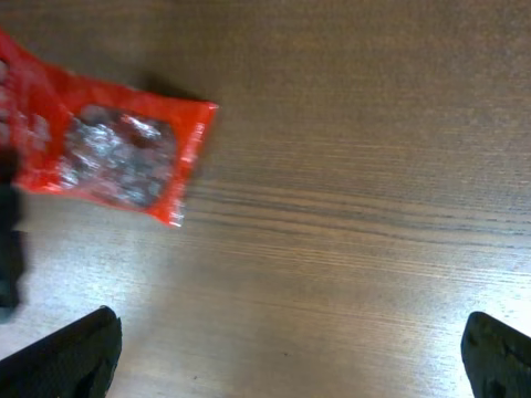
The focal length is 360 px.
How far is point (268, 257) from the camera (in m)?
0.300
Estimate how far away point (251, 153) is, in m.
0.281
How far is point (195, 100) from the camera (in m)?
0.280
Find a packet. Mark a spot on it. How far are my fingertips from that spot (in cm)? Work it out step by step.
Where the fingertips would meet: pixel (289, 329), depth ~ 9.5 cm
Packet: pixel (105, 138), depth ~ 26.5 cm
Ahead = object depth - fingertip depth = 26.5 - 9.5 = 17.0 cm
Right of the fingertips ~ -13.6 cm
Down from the fingertips ~ -7.9 cm
Distance = sqrt(ahead**2 + right**2 + down**2) = sqrt(17.0**2 + (-13.6)**2 + (-7.9)**2) = 23.2 cm
